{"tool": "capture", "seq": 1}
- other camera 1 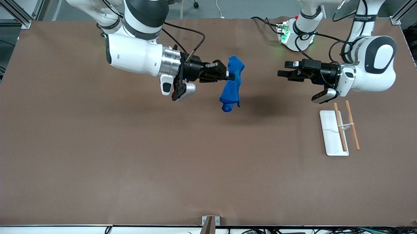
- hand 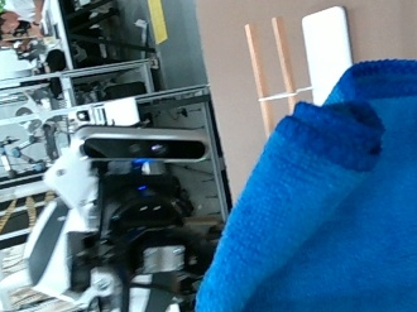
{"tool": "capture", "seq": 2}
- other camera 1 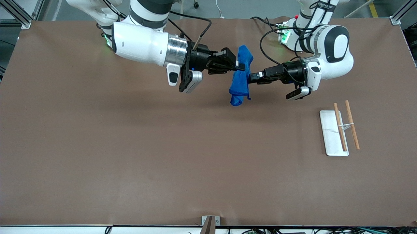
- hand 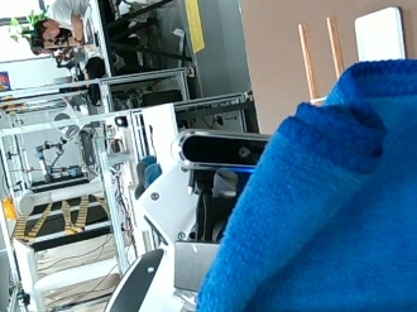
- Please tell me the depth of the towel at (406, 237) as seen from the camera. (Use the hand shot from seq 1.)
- 0.143 meters
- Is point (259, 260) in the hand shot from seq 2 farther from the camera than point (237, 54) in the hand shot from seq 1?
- No
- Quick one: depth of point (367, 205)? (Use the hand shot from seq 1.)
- 0.143 meters
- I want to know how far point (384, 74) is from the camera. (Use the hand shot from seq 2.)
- 0.138 meters
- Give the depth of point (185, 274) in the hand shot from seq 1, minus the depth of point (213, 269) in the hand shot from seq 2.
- 0.176 meters
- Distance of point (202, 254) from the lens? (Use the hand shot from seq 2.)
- 0.266 meters
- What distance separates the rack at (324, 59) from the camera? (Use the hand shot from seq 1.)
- 0.807 meters
